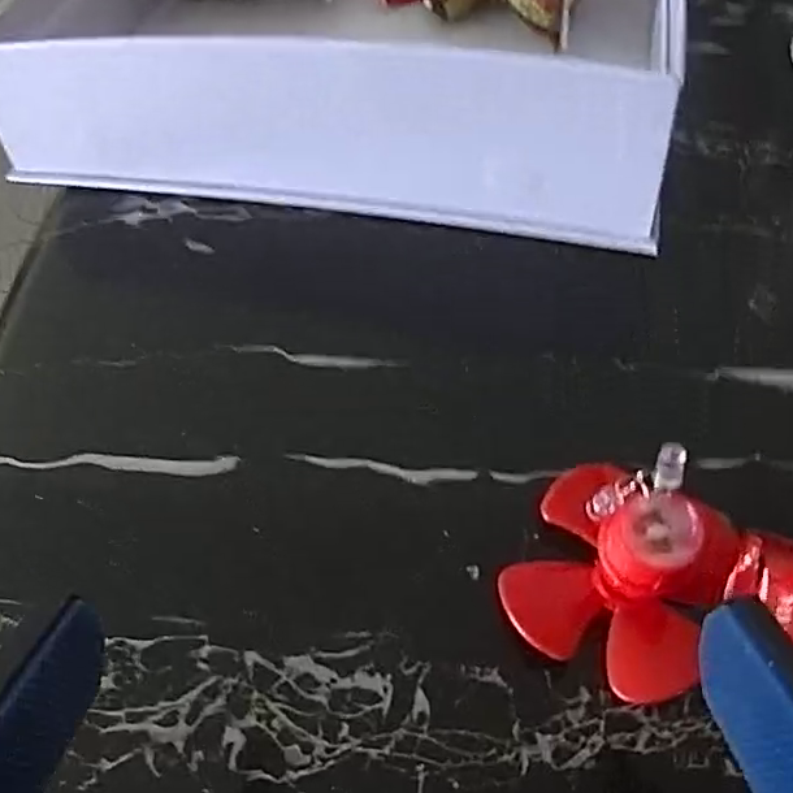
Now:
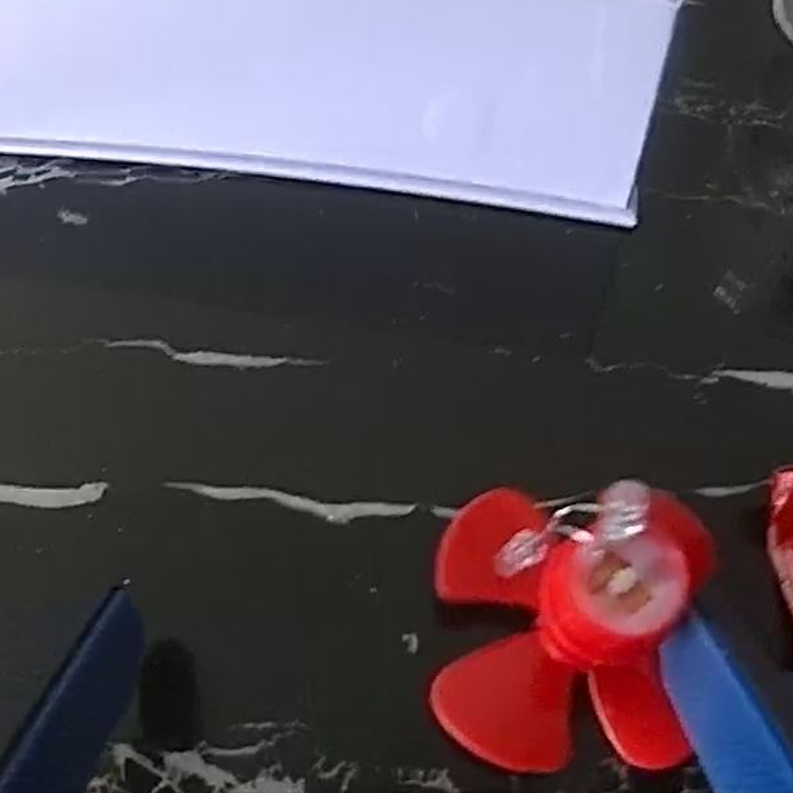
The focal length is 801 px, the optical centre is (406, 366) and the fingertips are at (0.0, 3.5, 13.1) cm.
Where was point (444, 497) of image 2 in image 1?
[501, 466]
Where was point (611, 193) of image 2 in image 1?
[636, 227]
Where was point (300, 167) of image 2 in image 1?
[384, 206]
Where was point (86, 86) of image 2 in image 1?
[206, 139]
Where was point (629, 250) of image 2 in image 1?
[653, 274]
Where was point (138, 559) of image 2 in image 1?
[260, 515]
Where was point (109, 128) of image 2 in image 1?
[222, 171]
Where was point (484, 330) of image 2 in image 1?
[537, 338]
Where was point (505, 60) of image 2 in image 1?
[546, 127]
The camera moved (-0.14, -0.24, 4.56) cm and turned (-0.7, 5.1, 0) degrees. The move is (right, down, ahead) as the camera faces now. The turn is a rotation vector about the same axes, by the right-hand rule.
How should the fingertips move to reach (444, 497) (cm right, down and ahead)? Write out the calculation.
Match in image 1: (501, 466)
Lens distortion: small
Without the rotation = (501, 466) rotated by (0.7, -5.1, 0) degrees = (429, 455)
Shift in y = 455 - 497 = -42 px
Pixels from centre = 455 - 366 = 89 px
Depth = (focal length · move down - pixels from centre · move ahead) / shift = (801 · (-0.24) - 89 · 4.56) / (-42) = (-192.24 - 405.84) / (-42) = -598.08 / (-42) = 14.2 cm
Right of the camera = (x - centre x) · depth / focal length = (444 - 406) · 14.2 / 801 = 0.7 cm
Down from the camera = (y - centre y) · depth / focal length = (497 - 366) · 14.2 / 801 = 2.3 cm
From the fingertips = (right, down, depth) - fingertips = (0.7, 2.3, 14.2) - (0.0, 3.5, 13.1) = (0.7, -1.2, 1.1) cm
Between the fingers? maybe
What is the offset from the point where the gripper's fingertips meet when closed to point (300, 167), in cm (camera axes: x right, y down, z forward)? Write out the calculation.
Match in image 1: (384, 206)
Lens distortion: too large to triangulate
Depth by eye ≈ 18.7 cm
Right of the camera ≈ -2.5 cm
Down from the camera ≈ -4.8 cm
From the fingertips = (right, down, depth) - fingertips = (-2.5, -4.8, 18.7) - (0.0, 3.5, 13.1) = (-2.5, -8.3, 5.6) cm
Between the fingers? no
